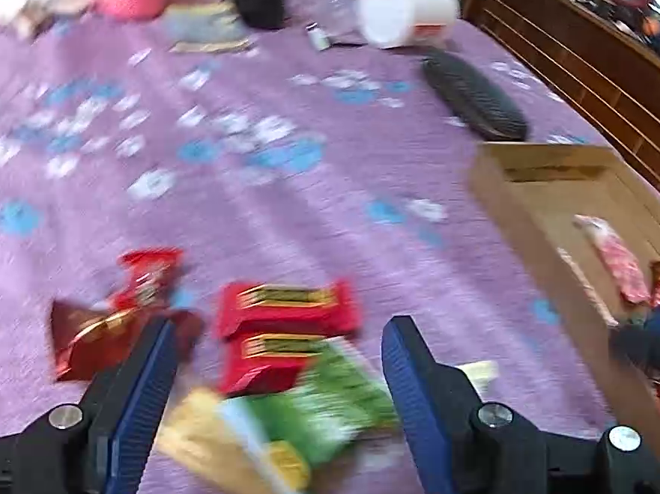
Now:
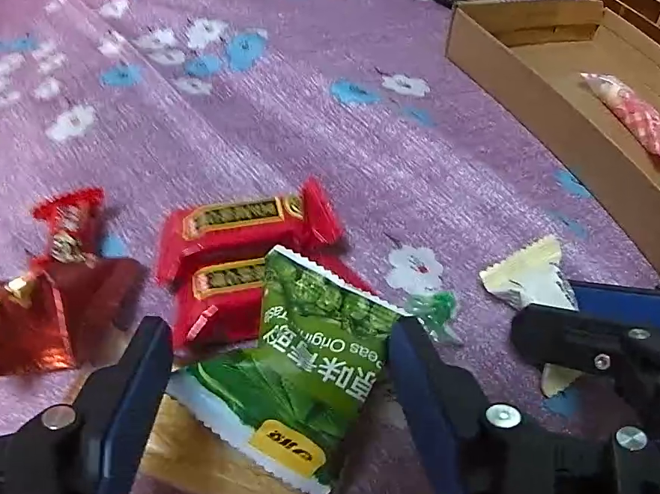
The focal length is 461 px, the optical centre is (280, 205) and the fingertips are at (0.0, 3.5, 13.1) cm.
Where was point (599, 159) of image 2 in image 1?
[569, 297]
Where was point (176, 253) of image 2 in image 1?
[233, 316]
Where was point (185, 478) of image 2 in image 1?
[218, 477]
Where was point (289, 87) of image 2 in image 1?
[335, 195]
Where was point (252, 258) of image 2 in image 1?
[290, 333]
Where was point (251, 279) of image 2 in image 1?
[289, 350]
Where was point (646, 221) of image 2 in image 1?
[597, 351]
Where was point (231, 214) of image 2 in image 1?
[278, 294]
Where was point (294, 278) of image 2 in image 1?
[327, 354]
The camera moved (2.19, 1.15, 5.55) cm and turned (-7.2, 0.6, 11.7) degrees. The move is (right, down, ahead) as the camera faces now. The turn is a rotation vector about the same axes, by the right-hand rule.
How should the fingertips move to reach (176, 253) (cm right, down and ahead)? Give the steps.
Match in image 1: (233, 316)
Lens distortion: small
Without the rotation = (233, 316) rotated by (7.2, -0.6, -11.7) degrees = (246, 264)
Shift in x = 246 - 176 = 70 px
Pixels from centre = 246 - 280 = -34 px
Depth = (focal length * move right - pixels from centre * move ahead) / shift = (461 * 2.19 - (-34) * 5.55) / 70 = (1009.59 - (-188.7)) / 70 = 1198.29 / 70 = 17.1 cm
Right of the camera = (x - centre x) * depth / focal length = (176 - 280) * 17.1 / 461 = -3.9 cm
Down from the camera = (y - centre y) * depth / focal length = (253 - 205) * 17.1 / 461 = 1.8 cm
Offset = (right, down, depth) - fingertips = (-3.9, 1.8, 17.1) - (0.0, 3.5, 13.1) = (-3.9, -1.7, 4.0) cm
Would the fingertips close on that exact spot? no
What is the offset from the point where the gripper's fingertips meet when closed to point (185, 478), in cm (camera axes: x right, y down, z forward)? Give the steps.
Match in image 1: (218, 477)
Lens distortion: too large to triangulate
Depth by eye ~ 11.2 cm
Right of the camera ~ -2.7 cm
Down from the camera ~ 7.7 cm
Offset = (right, down, depth) - fingertips = (-2.7, 7.7, 11.2) - (0.0, 3.5, 13.1) = (-2.7, 4.2, -1.9) cm
Would the fingertips close on that exact spot? no
